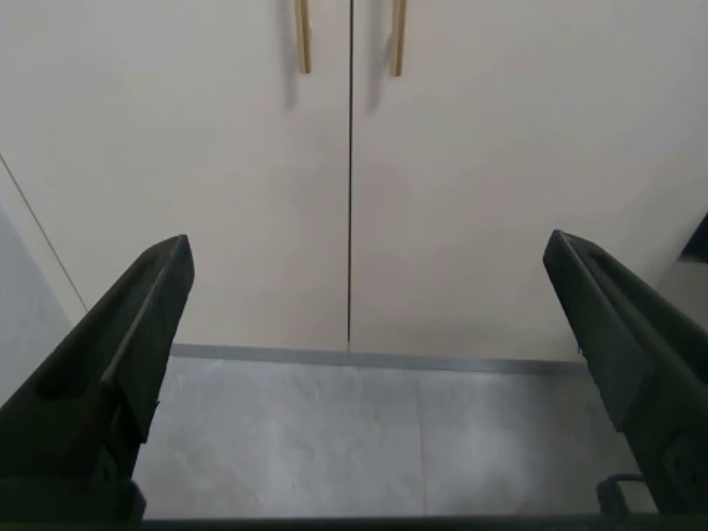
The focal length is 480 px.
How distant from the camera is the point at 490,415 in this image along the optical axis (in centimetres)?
76.5

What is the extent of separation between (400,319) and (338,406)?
0.201 m

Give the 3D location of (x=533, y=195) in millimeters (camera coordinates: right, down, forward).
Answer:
(196, -77, 529)

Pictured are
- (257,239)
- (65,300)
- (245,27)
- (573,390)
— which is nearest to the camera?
(245,27)

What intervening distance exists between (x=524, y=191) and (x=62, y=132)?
0.499 meters

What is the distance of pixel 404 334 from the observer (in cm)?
69.6

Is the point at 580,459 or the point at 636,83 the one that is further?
the point at 580,459

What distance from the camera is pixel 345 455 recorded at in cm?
71.8

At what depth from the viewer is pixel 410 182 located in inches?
20.45

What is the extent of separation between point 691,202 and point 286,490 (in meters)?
0.635

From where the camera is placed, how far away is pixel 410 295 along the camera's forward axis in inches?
25.22

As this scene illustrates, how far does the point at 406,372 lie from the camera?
81.0 cm

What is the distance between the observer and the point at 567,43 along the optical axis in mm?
418

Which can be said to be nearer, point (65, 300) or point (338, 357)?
point (65, 300)

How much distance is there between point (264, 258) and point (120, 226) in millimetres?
180

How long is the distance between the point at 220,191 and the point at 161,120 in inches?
3.79

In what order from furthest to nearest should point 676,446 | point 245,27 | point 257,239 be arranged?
1. point 257,239
2. point 245,27
3. point 676,446

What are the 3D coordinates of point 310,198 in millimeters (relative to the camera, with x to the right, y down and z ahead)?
(-50, -76, 537)

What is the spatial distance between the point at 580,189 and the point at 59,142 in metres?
0.565

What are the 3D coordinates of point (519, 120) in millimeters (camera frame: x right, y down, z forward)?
(161, -142, 468)

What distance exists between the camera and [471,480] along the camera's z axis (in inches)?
27.55

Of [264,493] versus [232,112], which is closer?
[232,112]

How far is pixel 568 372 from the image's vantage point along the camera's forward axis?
0.818 metres
